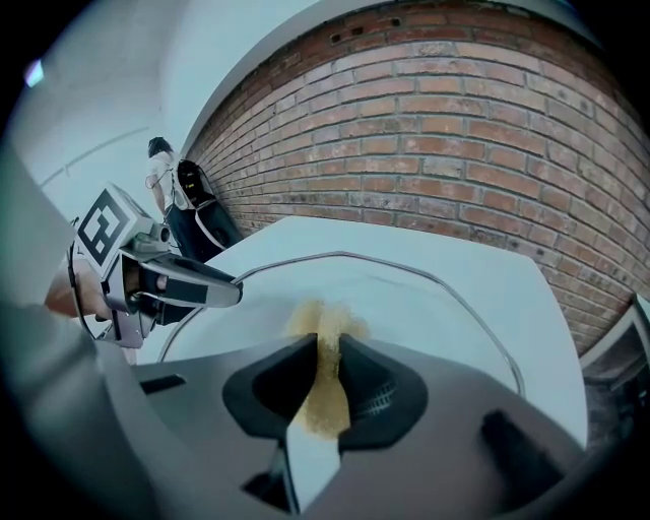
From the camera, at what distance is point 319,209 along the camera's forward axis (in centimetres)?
66.6

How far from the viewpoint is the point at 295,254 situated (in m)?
0.358

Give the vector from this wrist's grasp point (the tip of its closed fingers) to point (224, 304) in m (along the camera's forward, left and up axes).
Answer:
(0.037, 0.101, 0.006)

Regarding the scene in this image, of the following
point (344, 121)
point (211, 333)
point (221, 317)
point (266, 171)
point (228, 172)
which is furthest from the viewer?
point (228, 172)

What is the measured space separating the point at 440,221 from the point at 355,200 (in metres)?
0.299

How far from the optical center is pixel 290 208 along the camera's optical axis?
2.509 feet

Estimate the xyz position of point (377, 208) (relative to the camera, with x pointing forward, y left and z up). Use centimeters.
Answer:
(51.3, -18.0, 18.2)

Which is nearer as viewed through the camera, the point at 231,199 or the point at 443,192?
the point at 443,192

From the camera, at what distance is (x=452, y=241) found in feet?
1.043

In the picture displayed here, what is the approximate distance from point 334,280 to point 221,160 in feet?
4.286

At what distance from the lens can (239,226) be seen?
4.155 ft

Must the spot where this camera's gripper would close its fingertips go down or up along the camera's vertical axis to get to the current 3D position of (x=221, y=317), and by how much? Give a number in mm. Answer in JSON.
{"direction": "down", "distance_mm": 45}

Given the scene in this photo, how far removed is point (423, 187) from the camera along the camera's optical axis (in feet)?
1.282

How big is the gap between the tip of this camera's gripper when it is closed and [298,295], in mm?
151

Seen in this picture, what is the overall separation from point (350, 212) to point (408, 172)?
0.840ft

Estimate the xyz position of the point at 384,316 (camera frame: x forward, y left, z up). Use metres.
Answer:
(0.196, -0.079, -0.077)

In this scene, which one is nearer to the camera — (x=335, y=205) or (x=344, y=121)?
(x=344, y=121)

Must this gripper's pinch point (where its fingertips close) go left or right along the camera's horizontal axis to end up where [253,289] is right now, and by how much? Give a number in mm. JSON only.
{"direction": "left", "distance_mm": 132}

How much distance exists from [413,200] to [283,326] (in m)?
0.492

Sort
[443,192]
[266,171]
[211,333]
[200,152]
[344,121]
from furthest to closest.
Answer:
[200,152], [266,171], [344,121], [443,192], [211,333]

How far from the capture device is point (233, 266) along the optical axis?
13.82 inches

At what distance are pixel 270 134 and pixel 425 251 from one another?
2.607 ft

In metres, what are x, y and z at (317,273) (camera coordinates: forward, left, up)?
(0.291, 0.017, -0.026)

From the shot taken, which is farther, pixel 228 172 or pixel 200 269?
pixel 228 172

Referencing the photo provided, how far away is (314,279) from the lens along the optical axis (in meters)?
0.278

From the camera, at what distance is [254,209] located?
0.973 metres

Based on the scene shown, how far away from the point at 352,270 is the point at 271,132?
742 millimetres
